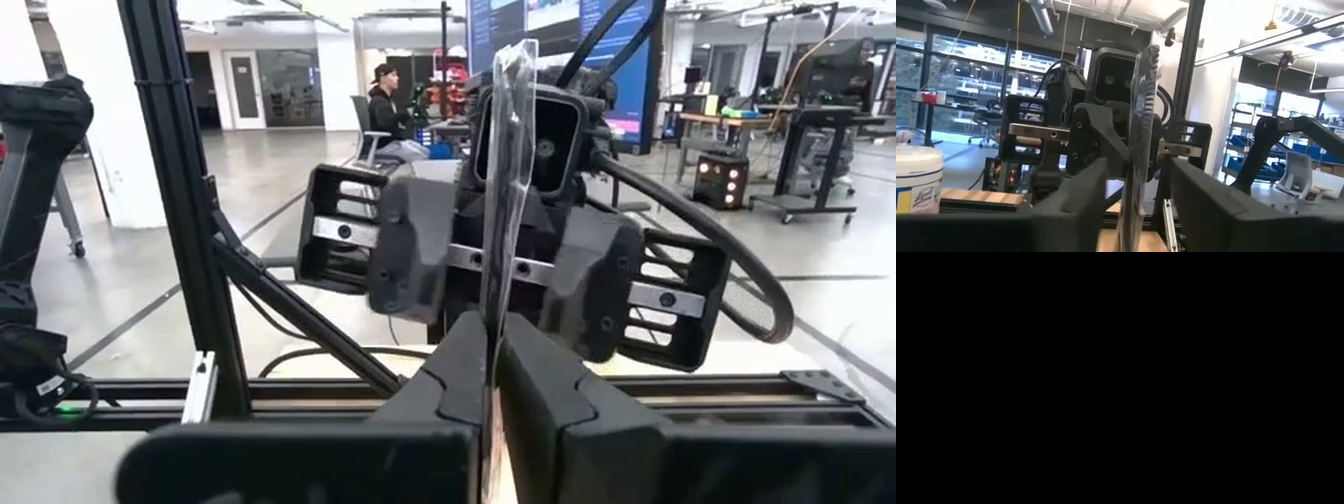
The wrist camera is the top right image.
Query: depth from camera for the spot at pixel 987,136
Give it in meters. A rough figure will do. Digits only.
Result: 3.89
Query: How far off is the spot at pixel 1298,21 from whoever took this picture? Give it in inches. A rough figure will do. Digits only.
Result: 116
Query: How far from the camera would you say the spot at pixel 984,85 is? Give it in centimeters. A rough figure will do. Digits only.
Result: 386
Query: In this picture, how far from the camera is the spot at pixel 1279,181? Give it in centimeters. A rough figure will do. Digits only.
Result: 365
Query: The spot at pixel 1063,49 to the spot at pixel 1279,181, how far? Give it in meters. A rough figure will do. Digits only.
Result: 4.28
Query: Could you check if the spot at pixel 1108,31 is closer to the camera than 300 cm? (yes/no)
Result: no
